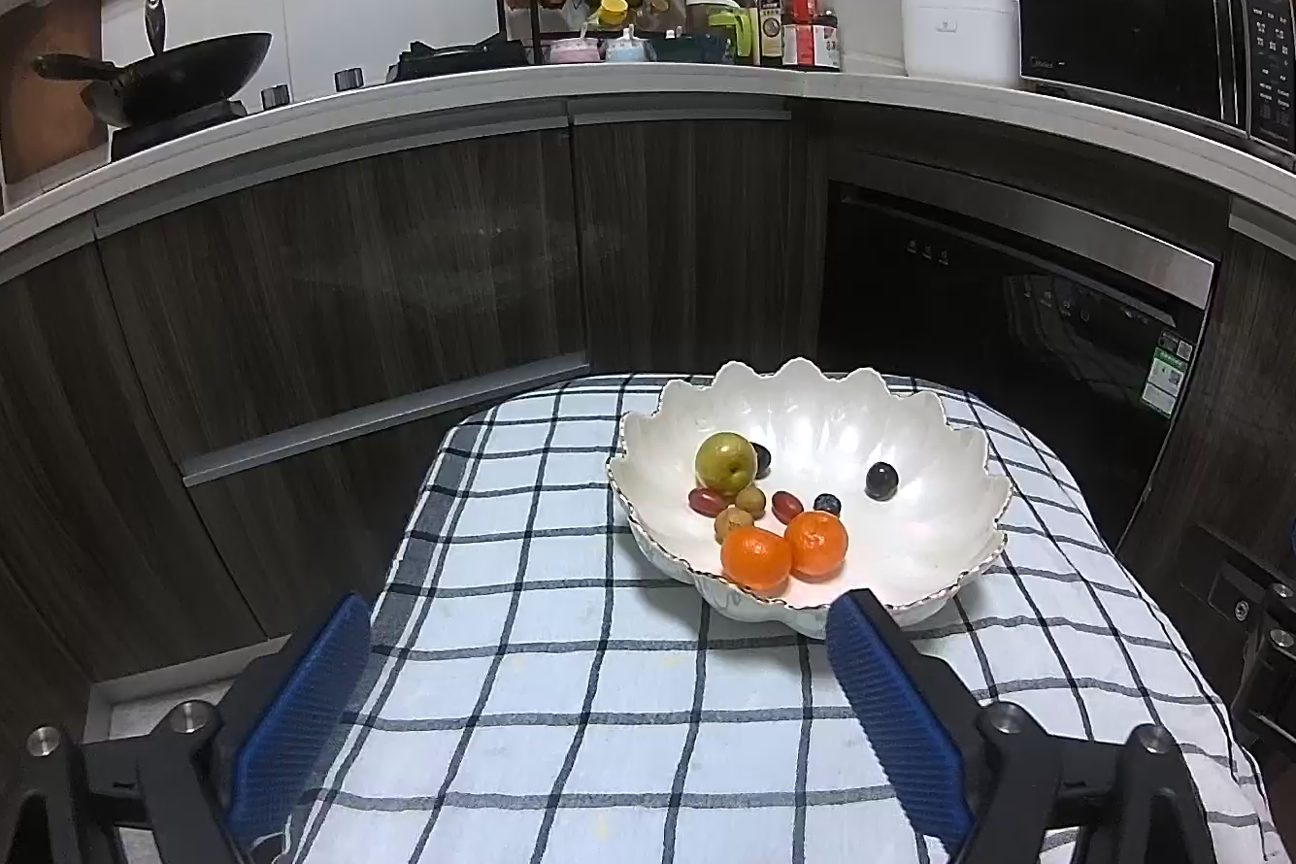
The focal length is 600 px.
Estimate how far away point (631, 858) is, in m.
0.228
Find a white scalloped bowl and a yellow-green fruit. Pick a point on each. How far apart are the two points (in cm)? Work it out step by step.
White scalloped bowl: pixel (914, 547), depth ≈ 38.2 cm
Yellow-green fruit: pixel (726, 458), depth ≈ 43.4 cm
Offset in the image plane ≈ 14.8 cm
Depth offset = 43.4 - 38.2 = 5.2 cm
Distance = √(offset in the image plane² + depth offset²) = √(14.8² + 5.2²) = 15.7 cm
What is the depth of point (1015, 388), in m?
0.623
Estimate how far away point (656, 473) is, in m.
0.448
